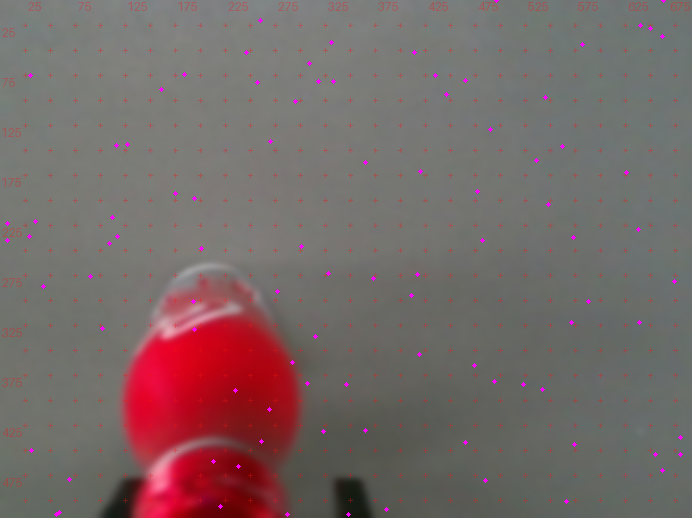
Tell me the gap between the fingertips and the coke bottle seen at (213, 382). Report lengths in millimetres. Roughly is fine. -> 32
